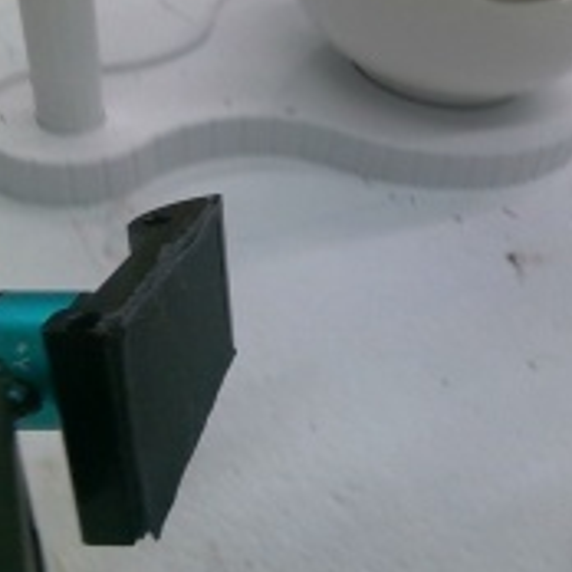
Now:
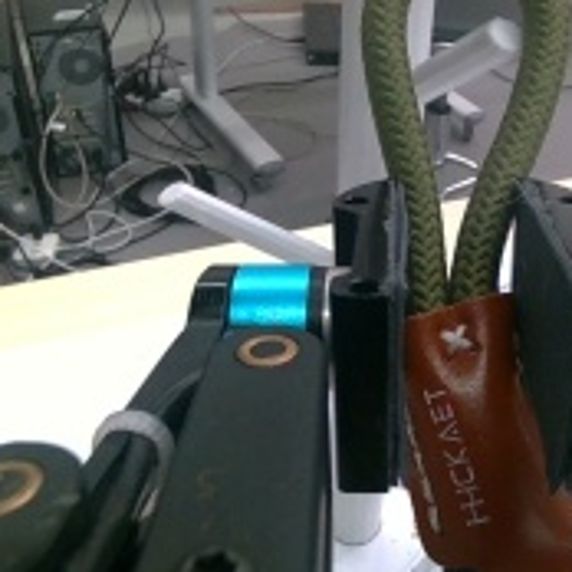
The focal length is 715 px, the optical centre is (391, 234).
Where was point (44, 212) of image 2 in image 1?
out of view
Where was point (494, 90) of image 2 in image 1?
out of view
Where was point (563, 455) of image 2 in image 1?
on the gripper
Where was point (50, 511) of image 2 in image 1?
on the gripper
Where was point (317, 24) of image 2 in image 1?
out of view
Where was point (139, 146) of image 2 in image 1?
out of view
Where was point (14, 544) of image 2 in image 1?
on the gripper
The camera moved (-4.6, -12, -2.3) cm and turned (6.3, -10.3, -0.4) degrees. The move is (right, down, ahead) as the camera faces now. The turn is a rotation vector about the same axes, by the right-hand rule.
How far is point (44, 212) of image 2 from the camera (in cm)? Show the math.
In image 1: out of view, so can't triangulate
Depth by eye ≈ 138.6 cm
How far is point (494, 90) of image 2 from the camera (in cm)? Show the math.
In image 1: out of view, so can't triangulate
Depth by eye ≈ 214.3 cm
